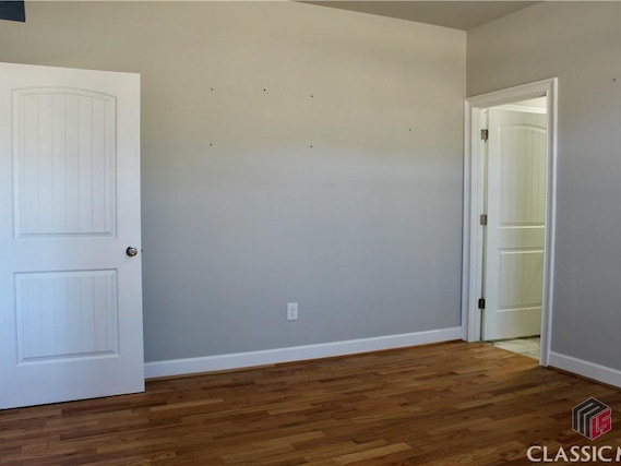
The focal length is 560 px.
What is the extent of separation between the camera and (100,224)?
3.25 metres

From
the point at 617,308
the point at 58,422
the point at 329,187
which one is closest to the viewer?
the point at 58,422

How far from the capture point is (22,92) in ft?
10.1

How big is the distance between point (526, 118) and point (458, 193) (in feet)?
2.82

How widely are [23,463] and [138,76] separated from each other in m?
2.10

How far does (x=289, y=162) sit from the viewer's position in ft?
13.1

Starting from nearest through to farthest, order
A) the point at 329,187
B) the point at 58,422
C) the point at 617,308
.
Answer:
the point at 58,422 → the point at 617,308 → the point at 329,187

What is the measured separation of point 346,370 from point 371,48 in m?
2.40

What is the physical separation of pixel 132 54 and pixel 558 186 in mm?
2944

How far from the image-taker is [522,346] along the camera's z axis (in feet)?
14.8

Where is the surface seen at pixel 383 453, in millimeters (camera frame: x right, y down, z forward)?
(339, 1022, 2588)

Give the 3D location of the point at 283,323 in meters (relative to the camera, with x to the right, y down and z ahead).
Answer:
(-0.20, 0.65, 4.03)

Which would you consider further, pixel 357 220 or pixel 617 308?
pixel 357 220

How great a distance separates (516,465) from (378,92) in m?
2.82

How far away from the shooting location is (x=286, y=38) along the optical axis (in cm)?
393

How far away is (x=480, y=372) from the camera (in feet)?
12.6

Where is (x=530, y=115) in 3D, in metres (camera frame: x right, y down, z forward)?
(1.86, -0.99, 4.70)

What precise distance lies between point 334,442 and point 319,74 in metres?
2.55

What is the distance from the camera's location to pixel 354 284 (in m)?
4.27

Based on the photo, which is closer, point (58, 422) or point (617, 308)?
point (58, 422)

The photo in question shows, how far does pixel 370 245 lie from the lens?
4314mm

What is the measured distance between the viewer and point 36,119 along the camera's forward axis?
310cm
